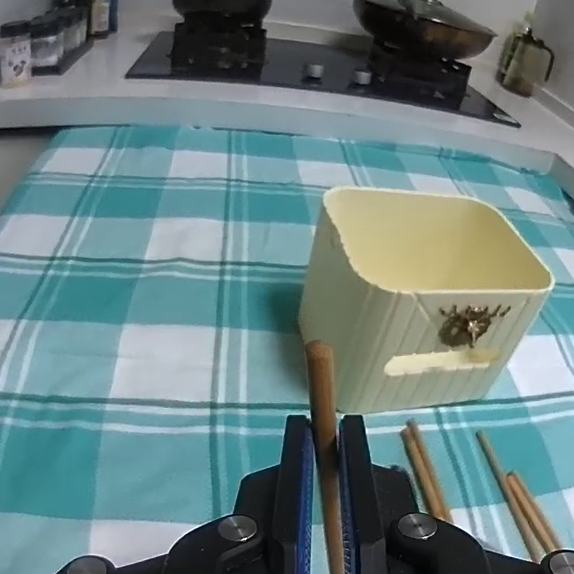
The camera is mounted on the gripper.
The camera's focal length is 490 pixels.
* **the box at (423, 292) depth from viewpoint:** 289 millimetres
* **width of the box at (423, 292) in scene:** 177 millimetres
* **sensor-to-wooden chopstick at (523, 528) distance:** 306 millimetres
